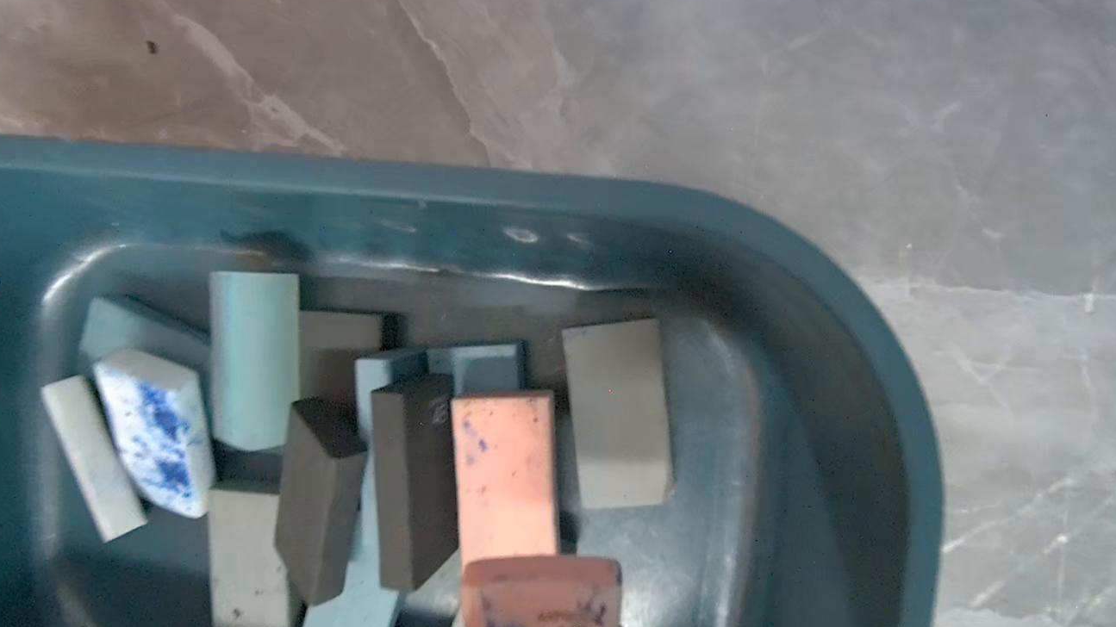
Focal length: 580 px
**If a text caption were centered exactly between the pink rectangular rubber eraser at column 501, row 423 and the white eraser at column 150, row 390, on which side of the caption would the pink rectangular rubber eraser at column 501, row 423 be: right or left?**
right

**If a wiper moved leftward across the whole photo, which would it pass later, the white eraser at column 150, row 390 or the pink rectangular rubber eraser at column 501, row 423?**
the white eraser

